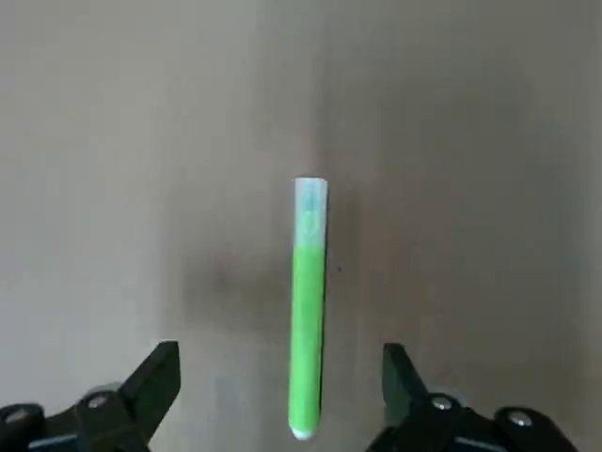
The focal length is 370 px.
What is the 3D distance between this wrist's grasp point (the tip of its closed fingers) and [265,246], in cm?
5.3

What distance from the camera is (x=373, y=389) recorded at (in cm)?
19.1

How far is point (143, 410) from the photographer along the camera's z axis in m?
0.111

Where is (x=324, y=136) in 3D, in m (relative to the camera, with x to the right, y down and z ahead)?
(0.011, -0.047, 0.180)

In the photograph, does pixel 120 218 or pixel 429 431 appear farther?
pixel 120 218

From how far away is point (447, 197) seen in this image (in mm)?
181

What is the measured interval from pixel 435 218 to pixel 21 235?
213 millimetres

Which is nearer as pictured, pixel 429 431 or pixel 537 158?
pixel 429 431

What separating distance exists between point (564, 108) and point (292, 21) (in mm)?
139

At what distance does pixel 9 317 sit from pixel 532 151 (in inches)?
11.14

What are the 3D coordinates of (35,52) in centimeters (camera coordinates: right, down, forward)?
(-13.3, -8.9, 18.0)

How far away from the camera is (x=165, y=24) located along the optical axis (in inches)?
6.96

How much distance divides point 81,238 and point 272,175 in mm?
105

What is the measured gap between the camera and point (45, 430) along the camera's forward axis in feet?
0.309

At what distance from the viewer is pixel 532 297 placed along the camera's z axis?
18.4cm

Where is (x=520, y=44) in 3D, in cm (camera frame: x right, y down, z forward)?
(10.4, -8.9, 17.3)

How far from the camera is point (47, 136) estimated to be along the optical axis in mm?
183

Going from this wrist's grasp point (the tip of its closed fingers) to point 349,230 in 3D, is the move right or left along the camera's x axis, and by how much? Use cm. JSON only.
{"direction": "right", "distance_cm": 3.2}

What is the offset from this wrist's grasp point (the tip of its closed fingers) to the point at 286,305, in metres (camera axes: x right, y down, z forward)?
(0.000, -0.012, 0.032)

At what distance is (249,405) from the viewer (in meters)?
0.194

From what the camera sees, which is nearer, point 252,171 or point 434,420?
point 434,420

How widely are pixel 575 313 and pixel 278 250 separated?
0.507 ft

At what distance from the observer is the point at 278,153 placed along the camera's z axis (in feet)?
0.594

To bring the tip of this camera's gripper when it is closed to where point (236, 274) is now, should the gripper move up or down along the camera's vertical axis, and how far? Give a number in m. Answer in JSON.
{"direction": "up", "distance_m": 0.028}

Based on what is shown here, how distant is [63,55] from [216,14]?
79 millimetres
